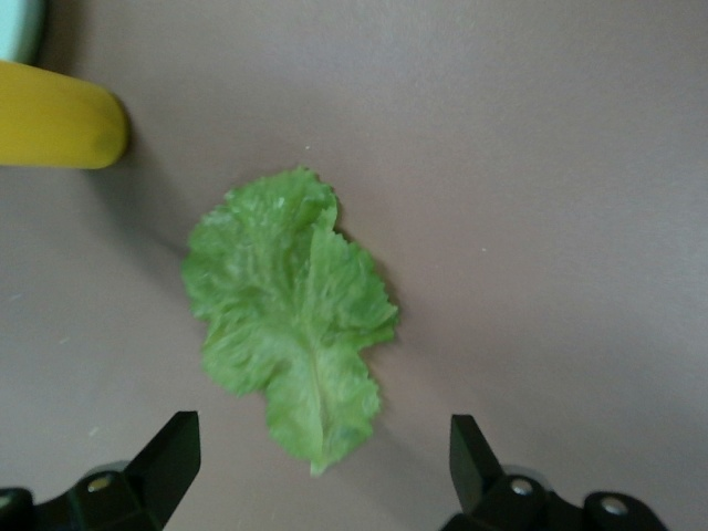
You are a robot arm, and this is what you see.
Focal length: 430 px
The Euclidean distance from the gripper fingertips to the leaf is 7.5 centimeters.
